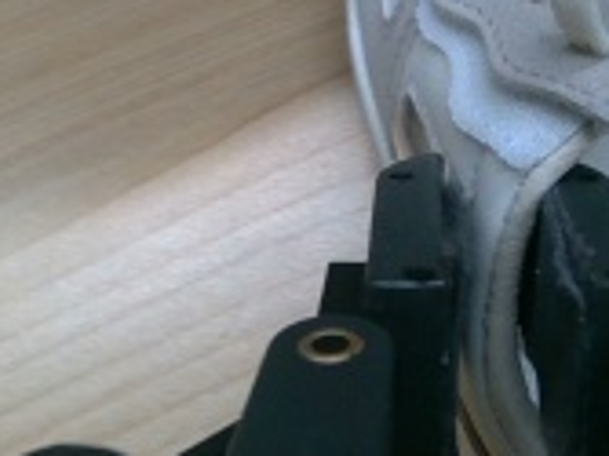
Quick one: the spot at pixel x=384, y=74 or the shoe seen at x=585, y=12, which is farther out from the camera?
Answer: The spot at pixel x=384, y=74 is more distant.
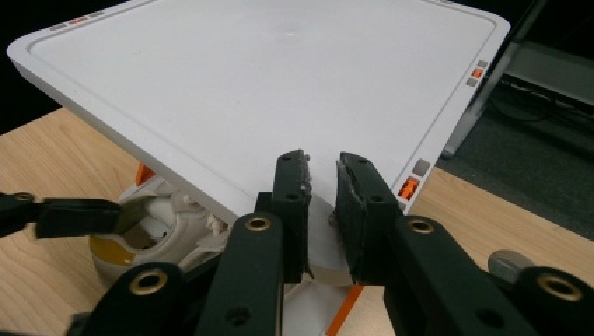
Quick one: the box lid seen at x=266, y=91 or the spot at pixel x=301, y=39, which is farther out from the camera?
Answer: The spot at pixel x=301, y=39 is more distant.
